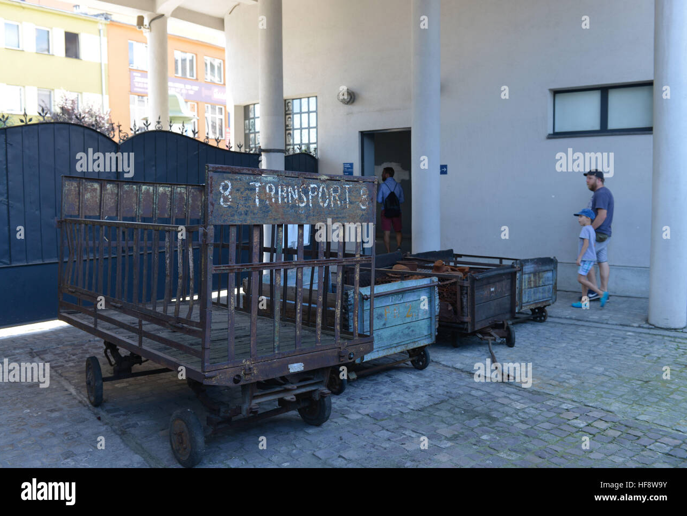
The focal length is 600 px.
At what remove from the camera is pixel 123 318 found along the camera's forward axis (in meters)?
5.79

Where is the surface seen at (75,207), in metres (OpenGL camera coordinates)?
(-2.85, 0.54, -6.33)

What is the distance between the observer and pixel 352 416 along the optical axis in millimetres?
5359

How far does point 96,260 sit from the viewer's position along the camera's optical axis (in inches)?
250

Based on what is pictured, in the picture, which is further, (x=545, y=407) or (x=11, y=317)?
(x=11, y=317)

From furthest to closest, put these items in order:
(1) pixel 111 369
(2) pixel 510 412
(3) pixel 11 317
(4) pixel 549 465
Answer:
(3) pixel 11 317 → (1) pixel 111 369 → (2) pixel 510 412 → (4) pixel 549 465

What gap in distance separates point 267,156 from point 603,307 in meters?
7.00

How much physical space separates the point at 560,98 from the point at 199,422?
9.58m

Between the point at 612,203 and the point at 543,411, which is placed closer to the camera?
the point at 543,411

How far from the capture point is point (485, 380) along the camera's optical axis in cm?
641

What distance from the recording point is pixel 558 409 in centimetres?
551

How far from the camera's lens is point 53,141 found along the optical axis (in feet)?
28.4

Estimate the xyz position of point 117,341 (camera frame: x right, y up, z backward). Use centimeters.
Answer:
(-195, -71, -513)

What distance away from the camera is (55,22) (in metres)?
32.6

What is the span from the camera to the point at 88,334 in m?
8.41

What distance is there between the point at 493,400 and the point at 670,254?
13.6 ft

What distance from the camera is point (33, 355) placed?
7.21 meters

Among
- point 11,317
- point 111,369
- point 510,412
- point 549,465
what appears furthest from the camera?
point 11,317

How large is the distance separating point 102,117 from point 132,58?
7757 mm

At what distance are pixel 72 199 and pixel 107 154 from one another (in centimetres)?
327

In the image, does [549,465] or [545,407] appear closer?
[549,465]

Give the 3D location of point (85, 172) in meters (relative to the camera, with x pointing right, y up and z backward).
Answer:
(-3.90, 1.29, -9.00)

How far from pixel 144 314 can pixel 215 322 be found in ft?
3.47
